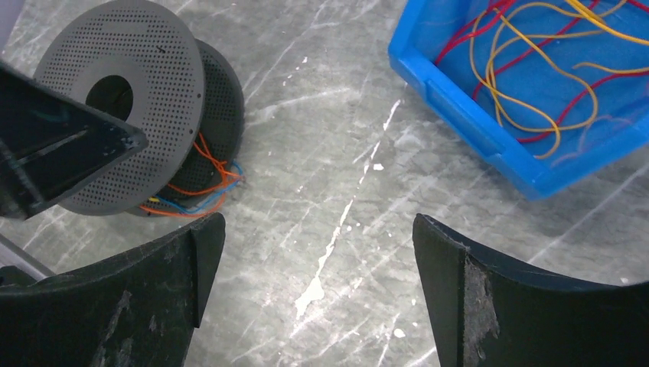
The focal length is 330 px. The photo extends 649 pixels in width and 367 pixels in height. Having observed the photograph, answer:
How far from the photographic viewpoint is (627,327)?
0.046m

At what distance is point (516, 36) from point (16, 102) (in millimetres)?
337

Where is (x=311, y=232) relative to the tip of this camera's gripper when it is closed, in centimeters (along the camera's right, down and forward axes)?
(-1.1, 2.7, 15.5)

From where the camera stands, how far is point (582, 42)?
0.263 m

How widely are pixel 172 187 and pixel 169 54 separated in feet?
0.420

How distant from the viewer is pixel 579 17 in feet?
0.861

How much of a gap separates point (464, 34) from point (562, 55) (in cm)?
7.8

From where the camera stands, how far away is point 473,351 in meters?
0.087

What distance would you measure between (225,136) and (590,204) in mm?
322

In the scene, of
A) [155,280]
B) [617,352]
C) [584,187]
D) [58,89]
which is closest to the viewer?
[617,352]

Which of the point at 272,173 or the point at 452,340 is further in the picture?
the point at 272,173

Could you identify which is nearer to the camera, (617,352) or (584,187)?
(617,352)

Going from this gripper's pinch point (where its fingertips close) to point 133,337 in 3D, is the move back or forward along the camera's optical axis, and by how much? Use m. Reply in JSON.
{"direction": "back", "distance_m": 0.069}

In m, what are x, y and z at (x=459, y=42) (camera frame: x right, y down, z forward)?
(0.111, -0.120, 0.285)

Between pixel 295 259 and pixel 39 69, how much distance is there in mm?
310

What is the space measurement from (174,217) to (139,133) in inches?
5.98

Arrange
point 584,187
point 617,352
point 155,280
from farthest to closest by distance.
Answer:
1. point 584,187
2. point 155,280
3. point 617,352

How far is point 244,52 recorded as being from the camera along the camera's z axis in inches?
13.49

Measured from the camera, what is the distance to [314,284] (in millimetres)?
298

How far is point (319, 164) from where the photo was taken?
0.310 meters

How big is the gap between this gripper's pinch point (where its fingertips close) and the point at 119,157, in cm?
13.5

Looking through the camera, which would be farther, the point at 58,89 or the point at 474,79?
the point at 58,89

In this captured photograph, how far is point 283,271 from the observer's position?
307mm

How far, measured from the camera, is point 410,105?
0.295 meters

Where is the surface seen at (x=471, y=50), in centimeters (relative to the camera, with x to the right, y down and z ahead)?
(12.1, -11.3, 28.4)

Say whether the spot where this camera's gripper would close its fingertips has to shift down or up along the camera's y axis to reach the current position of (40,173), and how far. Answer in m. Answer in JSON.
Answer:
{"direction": "up", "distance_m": 0.023}

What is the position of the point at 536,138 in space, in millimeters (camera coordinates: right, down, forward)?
(164, -34, 262)
